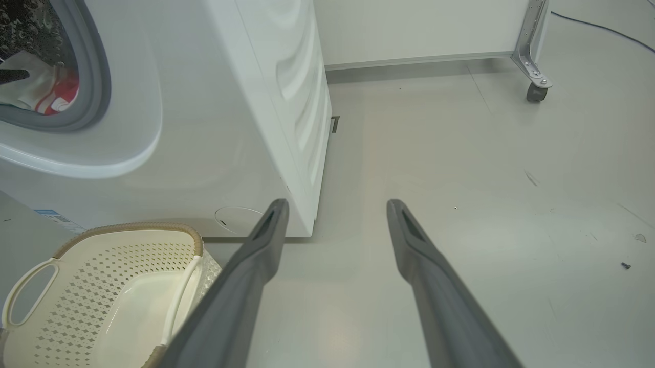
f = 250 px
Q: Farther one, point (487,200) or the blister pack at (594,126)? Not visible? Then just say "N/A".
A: N/A
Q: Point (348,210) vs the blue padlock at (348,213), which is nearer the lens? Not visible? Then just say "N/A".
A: N/A
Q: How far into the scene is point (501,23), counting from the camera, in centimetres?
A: 65 cm
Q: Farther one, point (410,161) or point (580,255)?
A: point (410,161)
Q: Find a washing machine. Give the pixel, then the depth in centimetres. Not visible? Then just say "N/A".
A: (231,101), 24 cm
